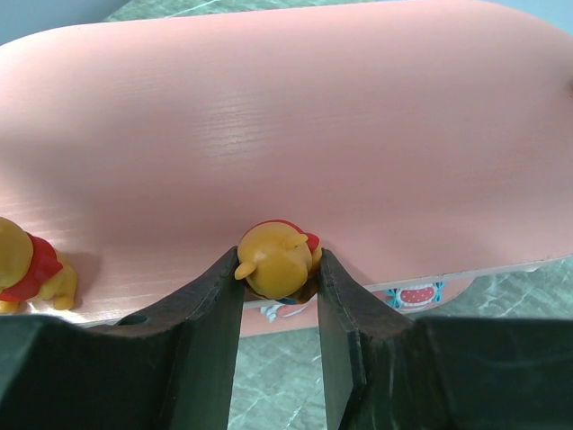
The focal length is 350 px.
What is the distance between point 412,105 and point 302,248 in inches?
4.99

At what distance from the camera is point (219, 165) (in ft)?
0.575

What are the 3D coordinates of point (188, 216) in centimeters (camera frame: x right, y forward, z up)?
(-4.5, 16.4, -0.1)

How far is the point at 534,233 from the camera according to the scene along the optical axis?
0.163 metres

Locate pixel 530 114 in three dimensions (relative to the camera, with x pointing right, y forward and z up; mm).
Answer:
(134, 190, 55)

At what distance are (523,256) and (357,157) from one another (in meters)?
0.089

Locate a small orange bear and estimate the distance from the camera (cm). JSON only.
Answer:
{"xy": [277, 258], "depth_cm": 10.5}

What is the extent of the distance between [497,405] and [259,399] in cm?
31.7

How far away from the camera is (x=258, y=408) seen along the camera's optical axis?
304mm

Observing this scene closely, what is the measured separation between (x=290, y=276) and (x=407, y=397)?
0.219 ft

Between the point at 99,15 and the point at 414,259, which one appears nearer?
the point at 414,259

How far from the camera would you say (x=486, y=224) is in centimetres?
16.5

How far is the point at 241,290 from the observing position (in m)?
0.134

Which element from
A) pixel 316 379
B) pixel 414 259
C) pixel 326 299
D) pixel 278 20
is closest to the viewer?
pixel 326 299

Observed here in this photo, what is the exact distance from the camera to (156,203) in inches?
6.55

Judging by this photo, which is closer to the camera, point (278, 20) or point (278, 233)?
point (278, 233)

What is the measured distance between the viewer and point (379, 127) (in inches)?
7.31

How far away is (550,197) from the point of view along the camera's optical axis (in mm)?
170
